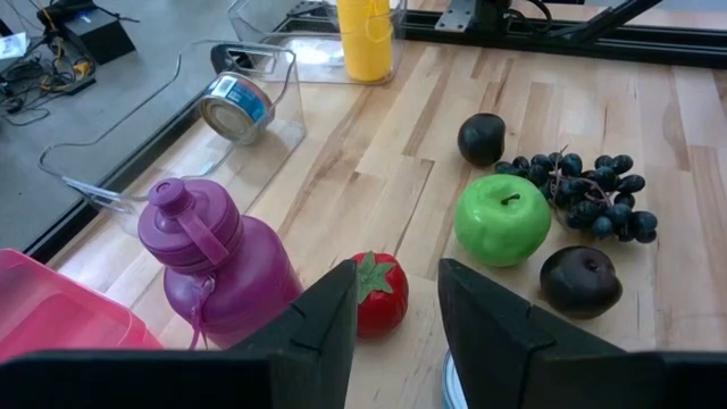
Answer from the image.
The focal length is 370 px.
Question: To drag the green apple located at (503, 210) away from the purple bottle located at (231, 278), should I pull it leftward in the picture?
Answer: no

Question: Pushing the green apple located at (503, 210) in a straight line until it touches the purple bottle located at (231, 278): which way does the green apple located at (503, 210) travel in the camera's view, right or left?
Answer: left

Question: In a NumPy image array indexed as img[row, col] with row 0 at the top, is the row index of the red tomato located at (382, 278) larger than that of the green apple located at (503, 210)?
Answer: yes

Question: Using a depth slice that isolates whichever of the purple bottle located at (231, 278) and the green apple located at (503, 210) is nearer, would the slice exclude the green apple located at (503, 210)?
Answer: yes

Question: A time-of-flight sensor at the camera times light round trips. Which gives the shorter round trip: the purple bottle located at (231, 278) or the green apple located at (503, 210)?
Answer: the purple bottle

